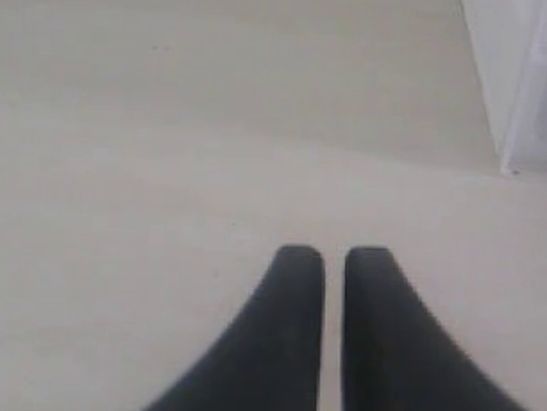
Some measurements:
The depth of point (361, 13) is 637 mm.
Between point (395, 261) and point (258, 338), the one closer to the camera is point (258, 338).
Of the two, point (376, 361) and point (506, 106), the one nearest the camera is point (376, 361).
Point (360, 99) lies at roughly 539 mm from the camera.
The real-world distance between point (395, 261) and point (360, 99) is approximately 149 mm.
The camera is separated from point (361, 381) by 86 mm.
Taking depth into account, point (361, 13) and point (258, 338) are 571 mm apart.
